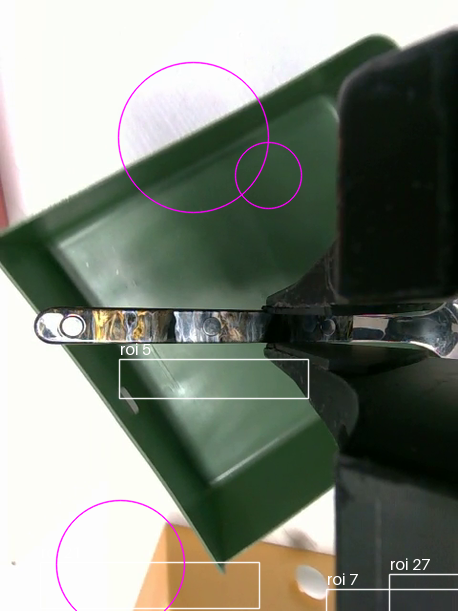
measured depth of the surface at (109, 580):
9.3 in
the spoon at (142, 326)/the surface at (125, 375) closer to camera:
The spoon at (142, 326)
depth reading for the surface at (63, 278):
7.8 in
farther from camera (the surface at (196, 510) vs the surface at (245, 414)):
The surface at (245, 414)
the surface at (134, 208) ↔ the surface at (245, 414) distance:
5.6 in
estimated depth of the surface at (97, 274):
8.2 in
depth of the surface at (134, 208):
8.2 in
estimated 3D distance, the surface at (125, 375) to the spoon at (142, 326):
3.5 in
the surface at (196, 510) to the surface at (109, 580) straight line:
4.2 in
